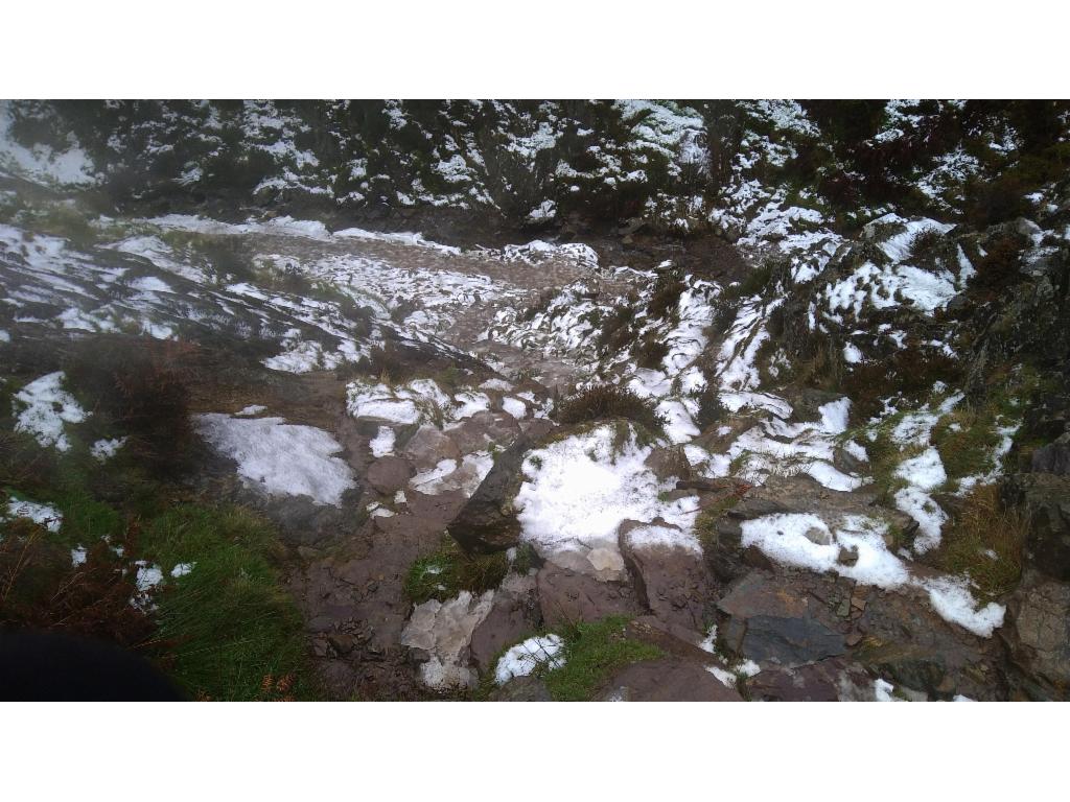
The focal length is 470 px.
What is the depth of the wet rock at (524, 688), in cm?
272.9
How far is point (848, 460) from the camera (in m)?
4.188
